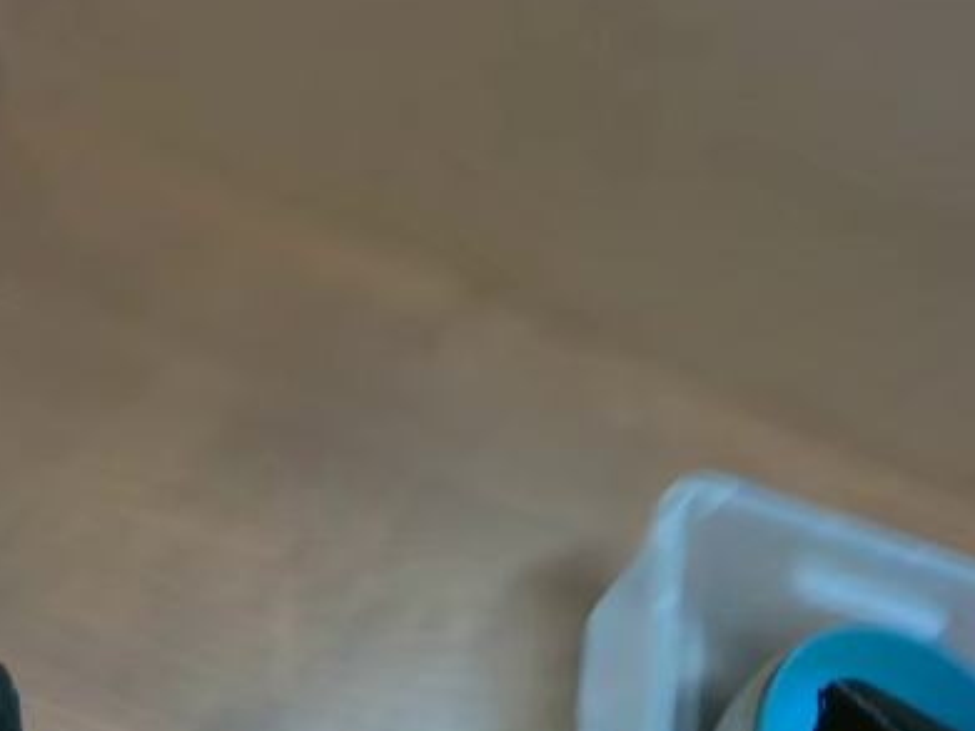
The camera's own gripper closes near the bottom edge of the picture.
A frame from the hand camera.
(1) The distance from the gripper fingertips to the blue bowl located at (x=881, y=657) is what in m? Use a full sentence.
Solution: The blue bowl is located 0.423 m from the end effector's fingertips.
